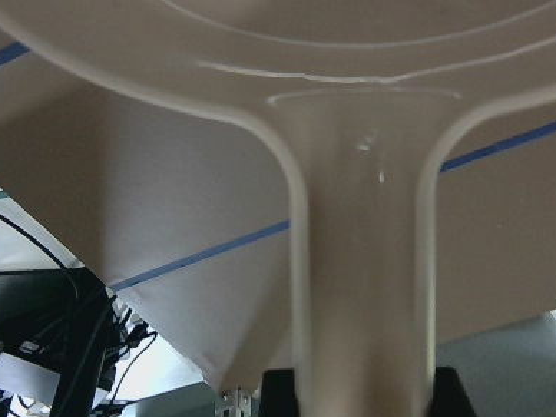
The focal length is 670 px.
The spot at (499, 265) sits 68.7 cm from the camera.
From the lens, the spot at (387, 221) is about 14.3 cm away.
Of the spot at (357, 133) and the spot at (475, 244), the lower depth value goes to the spot at (357, 133).
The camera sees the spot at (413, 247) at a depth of 14.2 cm.
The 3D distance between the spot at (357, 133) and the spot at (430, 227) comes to 2.6 cm.
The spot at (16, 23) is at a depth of 14.3 cm.
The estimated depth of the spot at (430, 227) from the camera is 14.4 cm.
